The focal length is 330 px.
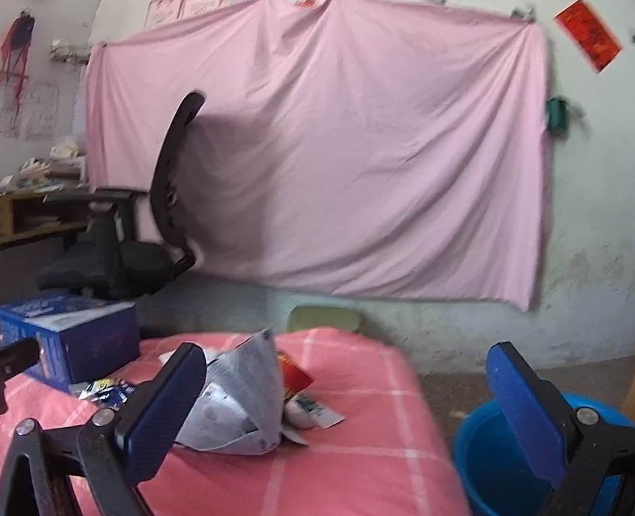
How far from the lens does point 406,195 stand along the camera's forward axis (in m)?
1.00

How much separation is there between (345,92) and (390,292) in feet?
2.29

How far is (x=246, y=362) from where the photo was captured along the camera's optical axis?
0.21 meters

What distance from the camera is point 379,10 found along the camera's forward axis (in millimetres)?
898

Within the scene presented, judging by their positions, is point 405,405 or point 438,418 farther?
point 438,418

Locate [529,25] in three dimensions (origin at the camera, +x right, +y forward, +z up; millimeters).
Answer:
(783, 797, 887)

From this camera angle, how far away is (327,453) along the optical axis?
21.7cm

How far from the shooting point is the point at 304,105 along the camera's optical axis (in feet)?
3.30

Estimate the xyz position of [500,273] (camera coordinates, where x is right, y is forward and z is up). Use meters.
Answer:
(0.644, 1.023, -0.057)

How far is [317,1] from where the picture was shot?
92.3 centimetres

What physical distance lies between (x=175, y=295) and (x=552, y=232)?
4.919ft

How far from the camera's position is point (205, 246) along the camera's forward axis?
1.13 m

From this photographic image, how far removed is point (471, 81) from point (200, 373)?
3.840ft

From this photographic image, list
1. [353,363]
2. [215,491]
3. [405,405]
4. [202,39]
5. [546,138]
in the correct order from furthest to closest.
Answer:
[202,39] → [546,138] → [353,363] → [405,405] → [215,491]

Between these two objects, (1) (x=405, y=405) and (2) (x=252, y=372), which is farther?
(1) (x=405, y=405)

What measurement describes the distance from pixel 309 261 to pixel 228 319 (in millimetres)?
414

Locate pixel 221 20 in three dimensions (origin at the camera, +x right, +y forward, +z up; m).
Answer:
(-0.388, 0.963, 0.901)

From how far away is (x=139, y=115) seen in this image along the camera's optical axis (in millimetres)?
1059

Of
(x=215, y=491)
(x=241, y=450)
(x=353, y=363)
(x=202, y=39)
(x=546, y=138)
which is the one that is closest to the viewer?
(x=215, y=491)

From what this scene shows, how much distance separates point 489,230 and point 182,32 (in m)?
1.39

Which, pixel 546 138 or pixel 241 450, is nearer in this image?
pixel 241 450

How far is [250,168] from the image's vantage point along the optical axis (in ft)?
3.49

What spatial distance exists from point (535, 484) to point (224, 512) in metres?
0.46
